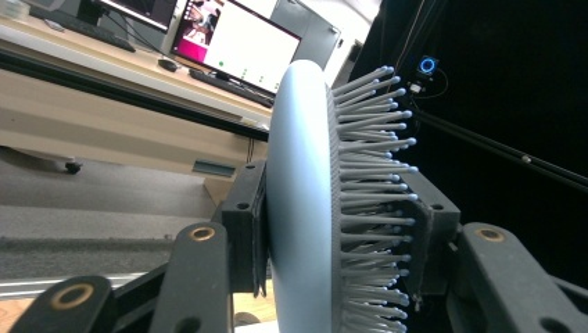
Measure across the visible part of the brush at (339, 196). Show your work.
Physical size ≈ 4.2 cm
Opposite edges: (268, 196), (416, 196)
Apparent size = 416 − 268 = 148 px
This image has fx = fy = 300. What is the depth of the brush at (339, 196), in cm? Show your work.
Depth = focal length × physical size ÷ apparent size = 300 × 4.2 ÷ 148 = 8.5 cm
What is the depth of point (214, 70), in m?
1.571
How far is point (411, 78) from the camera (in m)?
1.348
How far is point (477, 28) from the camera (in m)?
1.153
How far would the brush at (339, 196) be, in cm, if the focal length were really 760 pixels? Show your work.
Depth = focal length × physical size ÷ apparent size = 760 × 4.2 ÷ 148 = 21.6 cm
